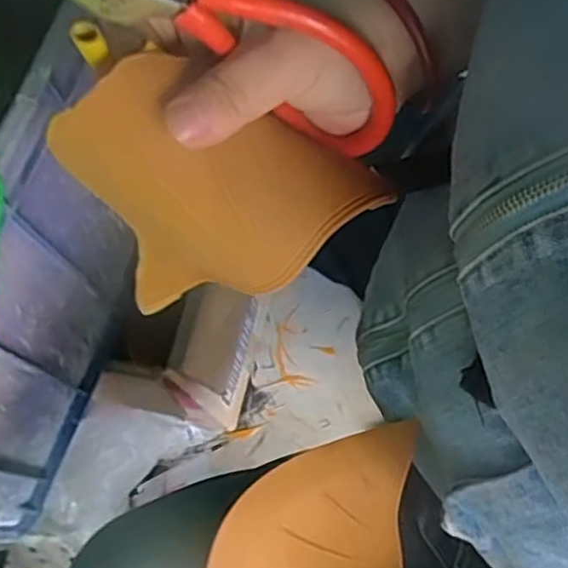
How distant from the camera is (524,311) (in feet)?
0.678

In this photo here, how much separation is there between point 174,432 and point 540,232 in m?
0.689

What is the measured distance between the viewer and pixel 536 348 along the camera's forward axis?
0.658 ft

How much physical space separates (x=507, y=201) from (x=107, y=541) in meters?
0.335

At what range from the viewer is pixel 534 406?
20.5cm

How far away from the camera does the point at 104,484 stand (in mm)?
742

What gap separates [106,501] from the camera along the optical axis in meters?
0.748

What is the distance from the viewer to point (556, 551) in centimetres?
25.5

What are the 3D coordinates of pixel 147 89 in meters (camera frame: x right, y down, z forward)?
(-0.049, -0.072, 0.282)

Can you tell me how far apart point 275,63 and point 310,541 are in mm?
234

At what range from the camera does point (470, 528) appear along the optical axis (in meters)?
0.297

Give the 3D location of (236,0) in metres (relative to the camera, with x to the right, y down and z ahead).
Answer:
(-0.014, -0.096, 0.254)

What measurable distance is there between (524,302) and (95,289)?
17.68 inches

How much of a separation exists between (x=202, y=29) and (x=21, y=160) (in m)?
0.234

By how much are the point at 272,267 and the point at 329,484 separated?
126 mm

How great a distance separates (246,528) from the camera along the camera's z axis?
1.137 ft

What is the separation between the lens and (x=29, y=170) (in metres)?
0.472

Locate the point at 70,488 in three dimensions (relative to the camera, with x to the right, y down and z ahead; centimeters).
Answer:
(-22.6, 22.5, 74.6)
